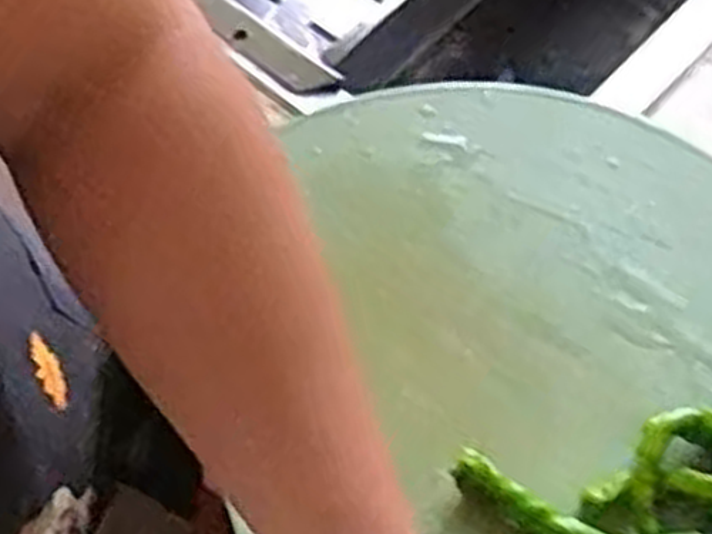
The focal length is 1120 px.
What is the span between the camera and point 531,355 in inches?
20.23

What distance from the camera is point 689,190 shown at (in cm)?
55.8

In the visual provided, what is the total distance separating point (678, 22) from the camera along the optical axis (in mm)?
636

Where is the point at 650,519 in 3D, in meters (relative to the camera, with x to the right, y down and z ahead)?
(0.118, 0.102, 0.463)

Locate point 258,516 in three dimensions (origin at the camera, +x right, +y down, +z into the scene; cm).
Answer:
(-3.0, 7.5, 33.5)

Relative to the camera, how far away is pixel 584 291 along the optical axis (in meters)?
0.534

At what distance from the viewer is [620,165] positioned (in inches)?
22.20

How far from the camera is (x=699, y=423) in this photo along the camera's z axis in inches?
19.00

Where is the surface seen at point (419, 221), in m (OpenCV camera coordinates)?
(0.030, -0.022, 0.548)

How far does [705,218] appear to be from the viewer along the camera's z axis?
1.806ft

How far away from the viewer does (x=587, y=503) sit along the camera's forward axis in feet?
1.541

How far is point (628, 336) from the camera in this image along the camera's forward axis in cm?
52.0
